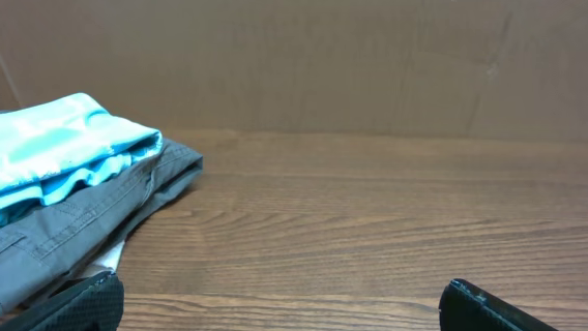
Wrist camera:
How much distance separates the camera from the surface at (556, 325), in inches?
11.3 in.
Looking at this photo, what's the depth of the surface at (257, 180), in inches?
About 18.3 in.
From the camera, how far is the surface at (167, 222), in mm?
Looks like 375 mm.
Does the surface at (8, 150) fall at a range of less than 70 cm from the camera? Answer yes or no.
yes
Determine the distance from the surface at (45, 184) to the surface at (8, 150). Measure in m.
Estimated: 0.055 m.
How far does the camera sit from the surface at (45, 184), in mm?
Close to 285 mm.
